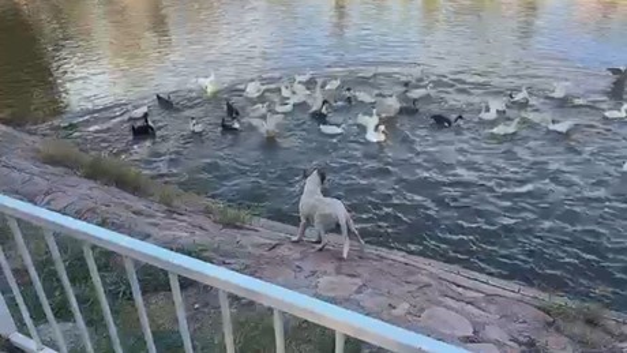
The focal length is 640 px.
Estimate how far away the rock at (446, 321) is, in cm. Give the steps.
Opposite edges: (421, 314), (472, 334)
Real span ≈ 40.2 cm
Apparent span = √((472 − 421)² + (334 − 314)²) = 55 px
Depth = focal length × real span / apparent span = 640 × 40.2 / 55 = 467.8 cm
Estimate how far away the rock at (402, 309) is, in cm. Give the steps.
Opposite edges: (393, 315), (408, 302)
Real span ≈ 14.9 cm
Apparent span = √((408 − 393)² + (315 − 302)²) = 20 px
Depth = focal length × real span / apparent span = 640 × 14.9 / 20 = 476.8 cm
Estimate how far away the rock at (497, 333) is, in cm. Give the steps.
Opposite edges: (481, 331), (509, 337)
Real span ≈ 20.5 cm
Apparent span = √((509 − 481)² + (337 − 331)²) = 29 px
Depth = focal length × real span / apparent span = 640 × 20.5 / 29 = 452.4 cm
